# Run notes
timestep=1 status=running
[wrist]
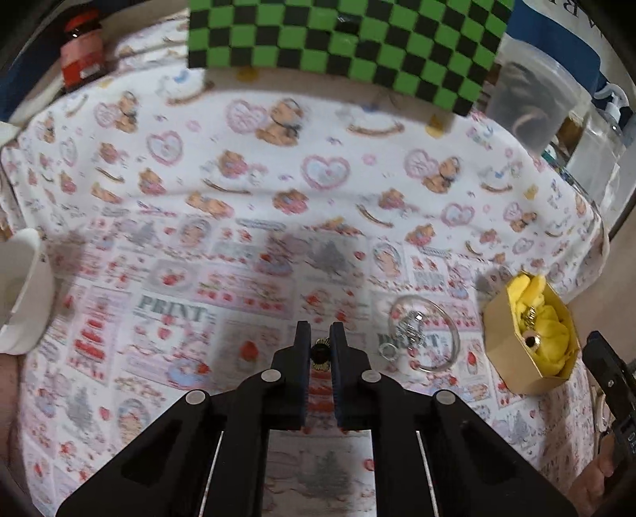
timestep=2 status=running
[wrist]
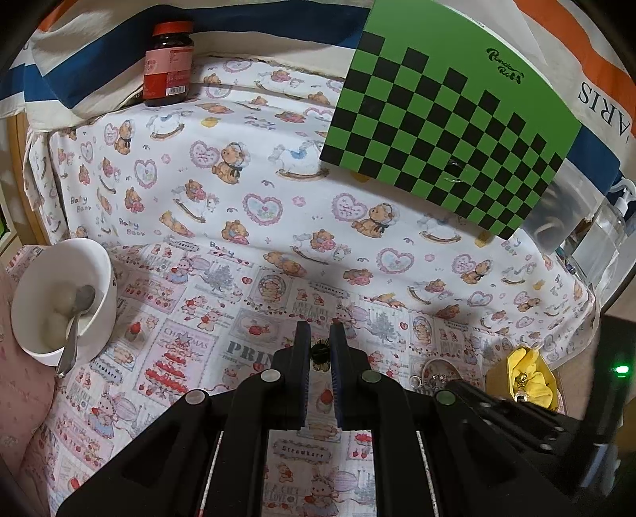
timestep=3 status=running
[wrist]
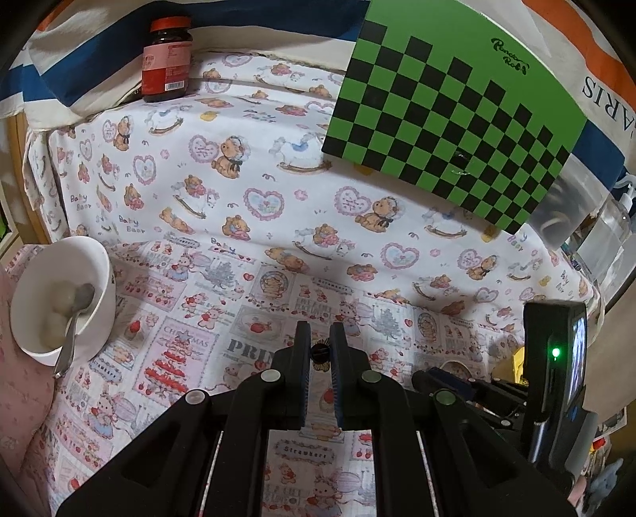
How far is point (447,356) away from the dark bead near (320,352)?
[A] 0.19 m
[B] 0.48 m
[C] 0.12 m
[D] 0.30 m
A
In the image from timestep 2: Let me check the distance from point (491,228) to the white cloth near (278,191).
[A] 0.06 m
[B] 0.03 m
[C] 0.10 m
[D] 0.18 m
D
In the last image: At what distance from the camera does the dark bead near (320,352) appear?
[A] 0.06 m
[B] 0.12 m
B
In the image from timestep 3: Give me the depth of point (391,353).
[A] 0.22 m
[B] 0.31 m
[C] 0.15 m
A
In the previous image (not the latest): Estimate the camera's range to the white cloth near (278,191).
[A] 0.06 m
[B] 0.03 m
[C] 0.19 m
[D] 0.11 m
C
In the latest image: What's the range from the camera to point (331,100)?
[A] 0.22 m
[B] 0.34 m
A
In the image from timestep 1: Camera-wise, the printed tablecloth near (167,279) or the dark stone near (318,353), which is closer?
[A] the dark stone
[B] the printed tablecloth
A
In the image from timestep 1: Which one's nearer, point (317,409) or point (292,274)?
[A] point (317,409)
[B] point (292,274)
A
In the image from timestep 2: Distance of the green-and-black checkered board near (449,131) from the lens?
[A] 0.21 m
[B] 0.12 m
B
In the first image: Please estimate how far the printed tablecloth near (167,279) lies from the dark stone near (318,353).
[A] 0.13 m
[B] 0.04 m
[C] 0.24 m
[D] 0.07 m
A
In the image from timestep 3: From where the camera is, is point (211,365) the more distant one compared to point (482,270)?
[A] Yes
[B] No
B
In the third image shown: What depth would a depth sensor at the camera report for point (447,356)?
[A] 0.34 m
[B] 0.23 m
B
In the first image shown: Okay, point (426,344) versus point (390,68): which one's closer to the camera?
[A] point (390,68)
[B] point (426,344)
A
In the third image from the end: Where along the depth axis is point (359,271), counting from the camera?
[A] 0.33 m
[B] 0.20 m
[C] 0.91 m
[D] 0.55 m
B
